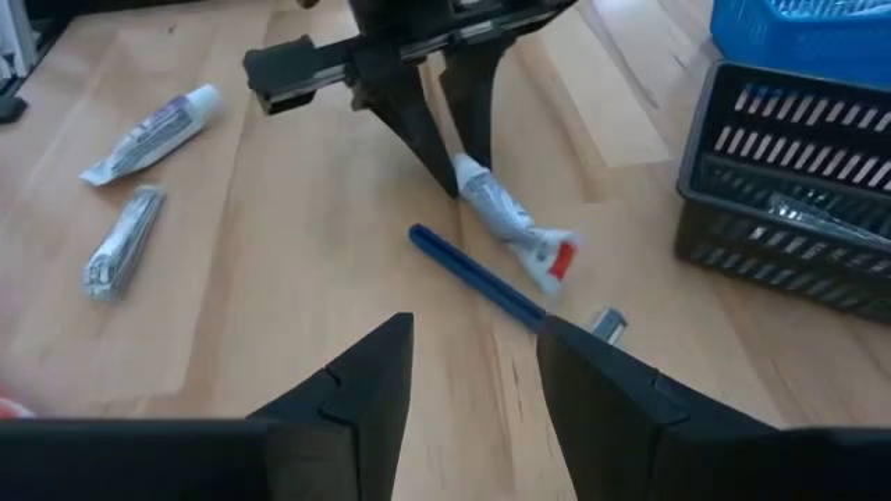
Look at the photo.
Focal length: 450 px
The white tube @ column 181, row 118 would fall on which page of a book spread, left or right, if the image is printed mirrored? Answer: right
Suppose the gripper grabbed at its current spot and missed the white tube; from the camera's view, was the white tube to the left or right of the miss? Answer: left
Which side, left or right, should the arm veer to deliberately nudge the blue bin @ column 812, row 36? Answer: right
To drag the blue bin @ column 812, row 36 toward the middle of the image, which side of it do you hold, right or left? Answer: left
